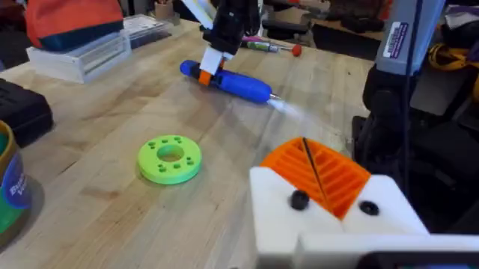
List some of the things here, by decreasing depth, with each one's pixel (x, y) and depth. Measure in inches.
green cylindrical container: [263, 46], 31.8 in
clear plastic box: [141, 29], 29.0 in
green plastic ring: [167, 159], 15.6 in
black plastic case: [28, 113], 14.9 in

